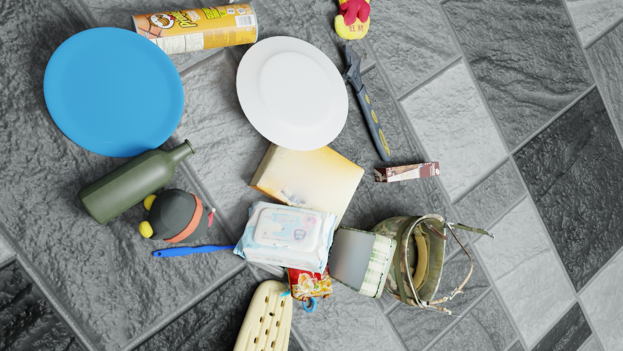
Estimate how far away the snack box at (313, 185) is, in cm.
91.2
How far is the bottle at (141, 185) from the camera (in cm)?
79.7
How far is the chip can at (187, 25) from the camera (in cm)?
82.7
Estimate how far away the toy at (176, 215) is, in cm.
81.6
